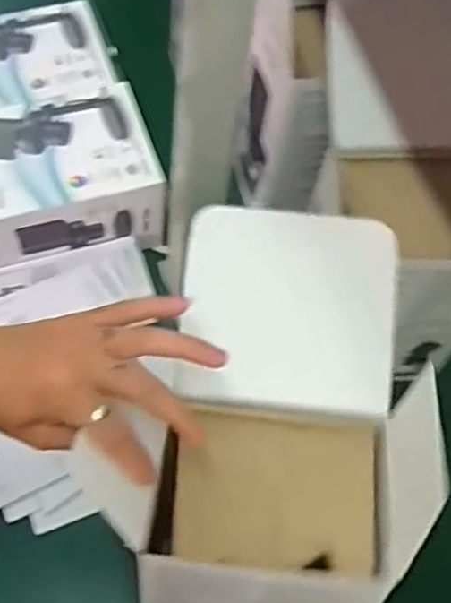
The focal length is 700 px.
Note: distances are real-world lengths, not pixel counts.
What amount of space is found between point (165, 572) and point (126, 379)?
11.9cm

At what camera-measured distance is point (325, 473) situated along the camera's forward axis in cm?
46.6

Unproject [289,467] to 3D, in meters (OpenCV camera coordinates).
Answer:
(0.042, 0.111, 0.469)

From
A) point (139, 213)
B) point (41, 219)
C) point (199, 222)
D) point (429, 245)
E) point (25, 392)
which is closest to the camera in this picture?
point (25, 392)

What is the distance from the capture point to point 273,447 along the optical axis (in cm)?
47.4

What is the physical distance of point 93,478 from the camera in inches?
26.09

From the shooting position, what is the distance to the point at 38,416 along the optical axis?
1.268ft

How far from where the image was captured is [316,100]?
0.671 meters

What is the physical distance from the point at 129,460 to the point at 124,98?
502 millimetres

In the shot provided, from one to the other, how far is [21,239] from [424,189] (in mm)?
398

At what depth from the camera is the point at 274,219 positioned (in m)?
0.515

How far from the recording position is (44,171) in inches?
28.33

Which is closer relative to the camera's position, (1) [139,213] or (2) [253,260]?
(2) [253,260]

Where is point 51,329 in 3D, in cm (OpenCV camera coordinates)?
(-10.5, 1.7, 41.5)

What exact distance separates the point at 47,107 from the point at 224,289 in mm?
362

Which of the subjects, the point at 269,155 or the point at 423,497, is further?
the point at 269,155

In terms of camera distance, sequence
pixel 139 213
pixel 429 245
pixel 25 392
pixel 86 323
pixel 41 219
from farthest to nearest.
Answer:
pixel 139 213 > pixel 41 219 > pixel 429 245 > pixel 86 323 > pixel 25 392

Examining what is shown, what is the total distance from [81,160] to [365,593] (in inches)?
19.84

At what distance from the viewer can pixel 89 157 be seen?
2.404ft

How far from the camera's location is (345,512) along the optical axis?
452 millimetres

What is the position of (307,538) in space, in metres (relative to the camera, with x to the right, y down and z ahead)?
(0.051, 0.151, 0.447)

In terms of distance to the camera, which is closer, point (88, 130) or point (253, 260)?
point (253, 260)

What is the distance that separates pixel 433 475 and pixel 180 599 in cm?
17.7
